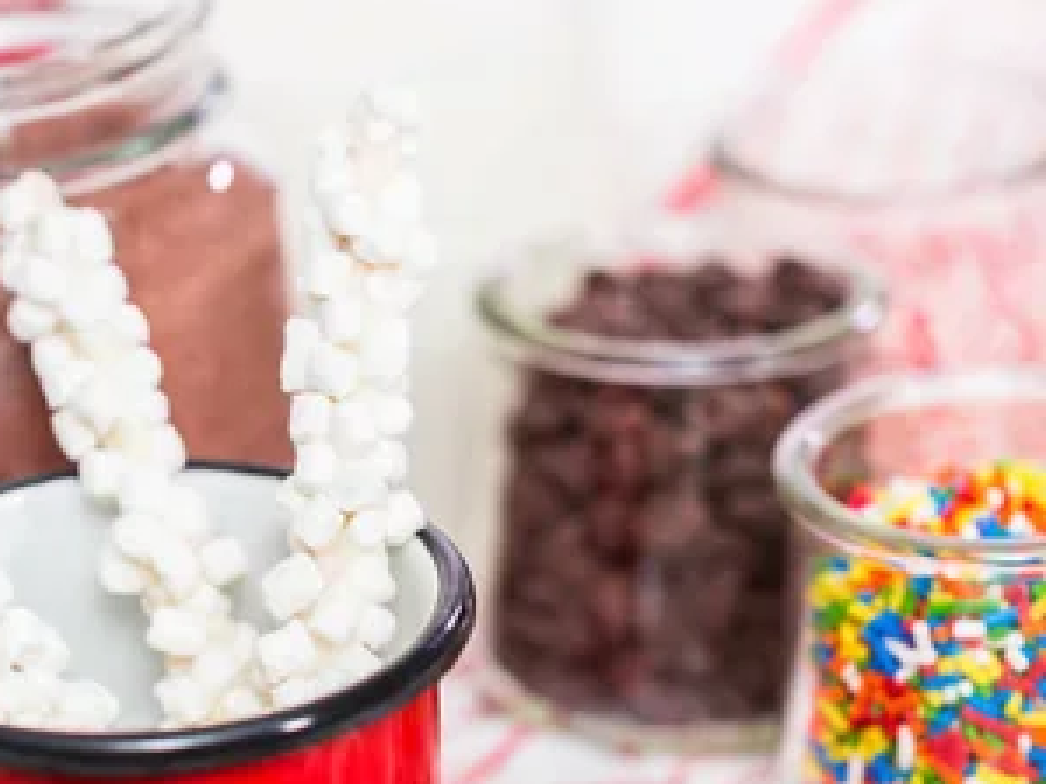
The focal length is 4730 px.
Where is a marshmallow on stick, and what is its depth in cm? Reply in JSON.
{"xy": [351, 411], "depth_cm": 65.4}
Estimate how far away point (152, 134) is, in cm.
74.3
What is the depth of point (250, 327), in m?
0.743
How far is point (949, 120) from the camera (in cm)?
89.6
